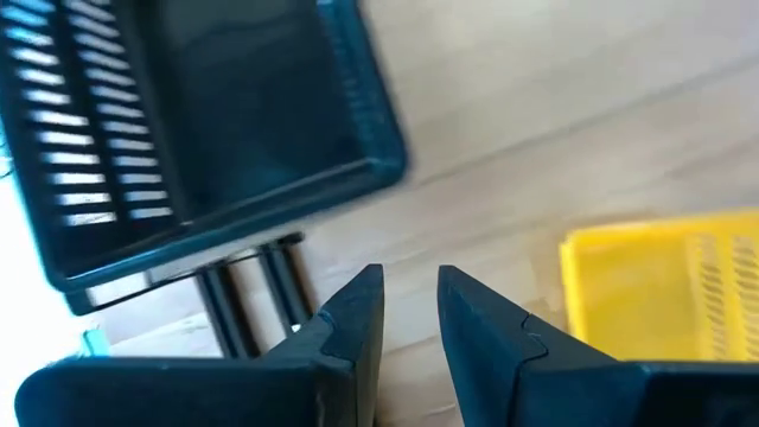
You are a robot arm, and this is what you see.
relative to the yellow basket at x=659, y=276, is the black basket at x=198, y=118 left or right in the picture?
Left
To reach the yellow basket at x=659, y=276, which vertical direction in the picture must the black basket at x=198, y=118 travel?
Down
